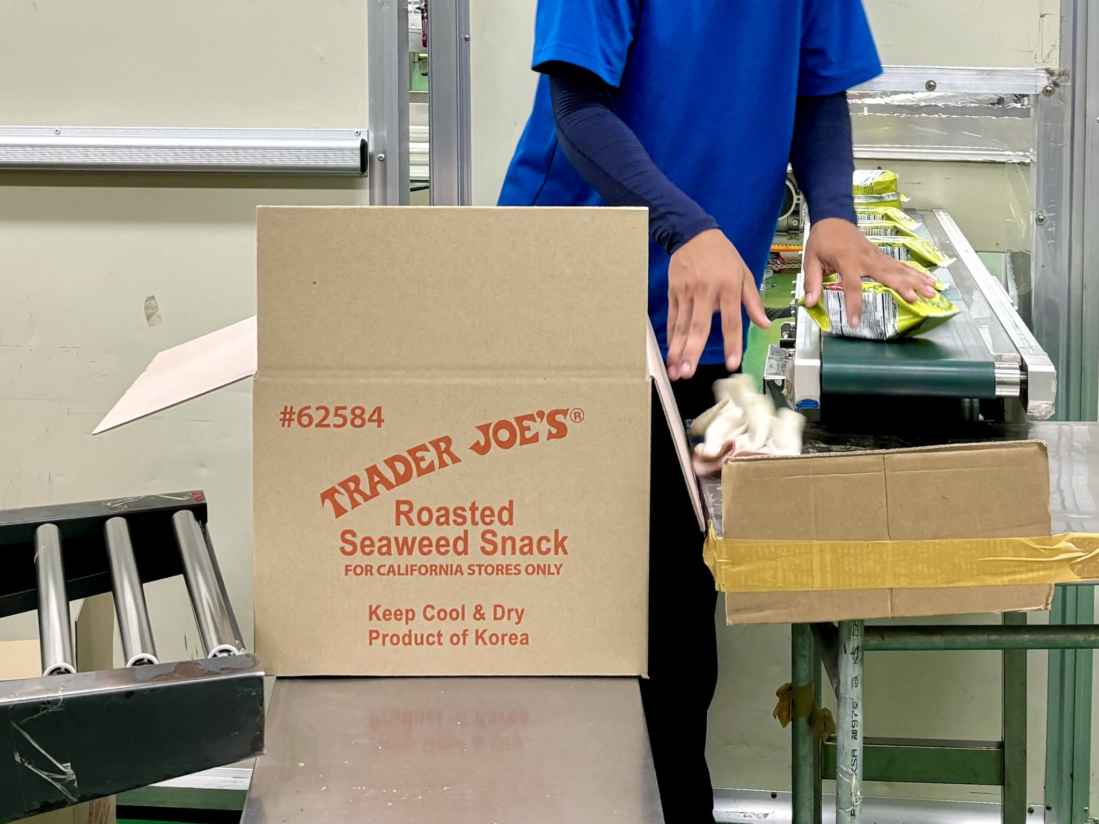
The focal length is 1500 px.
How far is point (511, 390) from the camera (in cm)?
150.7
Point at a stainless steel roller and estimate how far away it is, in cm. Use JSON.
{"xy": [53, 603], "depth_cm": 135.2}
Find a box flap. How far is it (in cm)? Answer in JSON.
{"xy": [441, 292], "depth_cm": 150.1}
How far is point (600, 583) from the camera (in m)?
1.523
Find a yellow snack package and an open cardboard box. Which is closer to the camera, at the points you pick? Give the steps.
Yellow snack package: pixel (879, 313), depth ≈ 197.9 cm
Open cardboard box: pixel (443, 440), depth ≈ 150.9 cm
Depths: 150.9 < 197.9
Closer to the camera: open cardboard box
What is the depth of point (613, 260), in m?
1.499
